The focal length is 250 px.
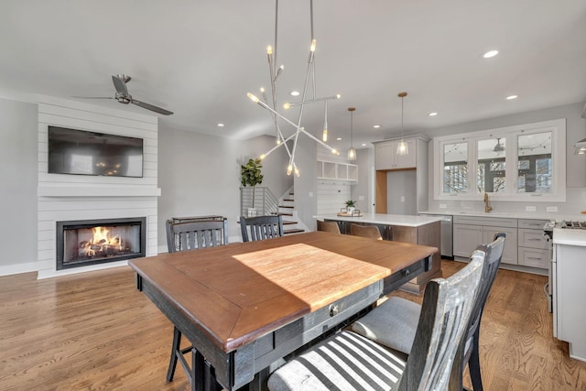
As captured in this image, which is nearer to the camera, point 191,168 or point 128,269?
point 128,269

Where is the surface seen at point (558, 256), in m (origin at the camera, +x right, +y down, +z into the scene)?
(1.99, 0.46, 1.90)

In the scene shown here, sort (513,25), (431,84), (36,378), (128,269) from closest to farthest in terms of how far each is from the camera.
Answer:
1. (36,378)
2. (513,25)
3. (431,84)
4. (128,269)

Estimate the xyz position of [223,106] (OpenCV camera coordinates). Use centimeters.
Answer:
(-111, -143, 407)

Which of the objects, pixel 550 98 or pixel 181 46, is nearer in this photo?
pixel 181 46

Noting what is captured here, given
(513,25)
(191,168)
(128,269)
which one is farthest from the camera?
(191,168)

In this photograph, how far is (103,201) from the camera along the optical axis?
416 centimetres

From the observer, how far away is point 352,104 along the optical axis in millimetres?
3896

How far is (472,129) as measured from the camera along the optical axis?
4.78 m

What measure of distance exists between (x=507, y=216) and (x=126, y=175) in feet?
20.5

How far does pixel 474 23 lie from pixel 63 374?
13.3 feet

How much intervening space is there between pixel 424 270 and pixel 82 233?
16.1ft

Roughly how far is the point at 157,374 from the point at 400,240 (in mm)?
2782

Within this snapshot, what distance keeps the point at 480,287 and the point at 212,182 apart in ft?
19.1

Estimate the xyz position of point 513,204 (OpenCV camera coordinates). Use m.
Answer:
(3.82, 0.16, 4.39)

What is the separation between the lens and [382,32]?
2.20 m

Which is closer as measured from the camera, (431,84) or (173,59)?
(173,59)

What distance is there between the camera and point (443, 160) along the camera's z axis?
5.15 metres

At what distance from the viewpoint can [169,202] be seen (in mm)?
5480

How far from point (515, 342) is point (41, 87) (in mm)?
5946

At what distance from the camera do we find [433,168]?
5.22 meters

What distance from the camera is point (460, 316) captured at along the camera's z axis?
2.32 feet

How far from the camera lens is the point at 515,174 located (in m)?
4.36
